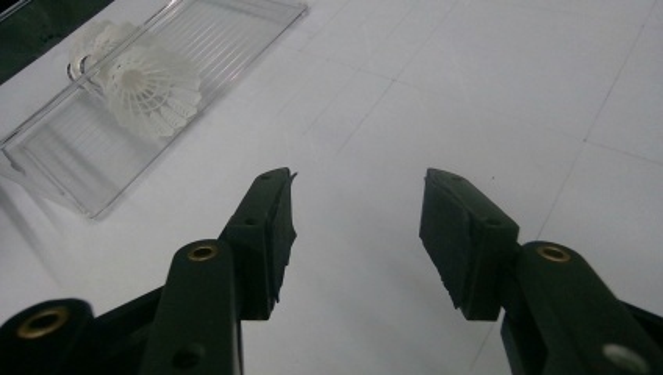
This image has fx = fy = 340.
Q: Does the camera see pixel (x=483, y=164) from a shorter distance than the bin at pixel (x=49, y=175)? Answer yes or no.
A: yes
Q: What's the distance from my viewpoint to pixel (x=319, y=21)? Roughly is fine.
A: approximately 30 centimeters
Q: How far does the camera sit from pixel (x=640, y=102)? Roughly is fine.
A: approximately 19 centimeters
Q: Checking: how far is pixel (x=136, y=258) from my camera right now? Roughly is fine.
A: approximately 21 centimeters
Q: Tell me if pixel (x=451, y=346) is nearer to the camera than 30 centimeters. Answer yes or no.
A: yes
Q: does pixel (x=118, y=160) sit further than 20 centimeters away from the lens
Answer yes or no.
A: yes
